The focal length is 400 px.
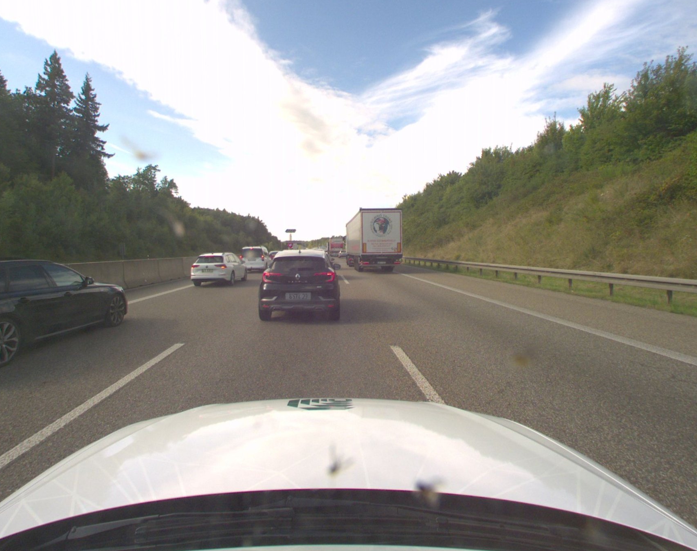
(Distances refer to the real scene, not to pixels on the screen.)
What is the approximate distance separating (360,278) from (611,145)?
2606 cm

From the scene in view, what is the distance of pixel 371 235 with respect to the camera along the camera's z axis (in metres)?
24.1

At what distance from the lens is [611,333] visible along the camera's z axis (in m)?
7.49

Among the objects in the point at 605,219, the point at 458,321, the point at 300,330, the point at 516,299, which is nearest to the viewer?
the point at 300,330

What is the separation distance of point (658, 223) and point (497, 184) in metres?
34.2

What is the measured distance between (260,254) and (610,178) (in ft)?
85.2

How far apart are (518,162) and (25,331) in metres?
52.9

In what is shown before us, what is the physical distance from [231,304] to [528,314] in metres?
7.63

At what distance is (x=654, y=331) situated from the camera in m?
7.58

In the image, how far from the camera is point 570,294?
44.0 ft

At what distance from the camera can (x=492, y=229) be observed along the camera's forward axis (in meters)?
37.5

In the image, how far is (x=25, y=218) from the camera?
132 feet

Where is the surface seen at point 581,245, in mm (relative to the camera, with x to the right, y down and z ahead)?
(11676, -1539, 21037)

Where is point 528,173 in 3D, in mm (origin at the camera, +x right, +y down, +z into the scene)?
(19914, -11284, 45326)

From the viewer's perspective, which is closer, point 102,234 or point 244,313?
point 244,313

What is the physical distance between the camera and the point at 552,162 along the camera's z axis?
39938mm

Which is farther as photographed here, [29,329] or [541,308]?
[541,308]

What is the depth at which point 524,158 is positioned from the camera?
48357 millimetres

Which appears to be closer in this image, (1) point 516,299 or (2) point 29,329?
(2) point 29,329

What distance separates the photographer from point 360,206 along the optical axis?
23.8 m

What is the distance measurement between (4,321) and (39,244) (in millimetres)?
44119

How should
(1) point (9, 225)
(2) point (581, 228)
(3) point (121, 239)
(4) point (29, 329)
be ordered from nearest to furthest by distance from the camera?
1. (4) point (29, 329)
2. (2) point (581, 228)
3. (1) point (9, 225)
4. (3) point (121, 239)

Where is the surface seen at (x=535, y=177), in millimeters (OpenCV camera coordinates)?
(20208, -10669, 44527)
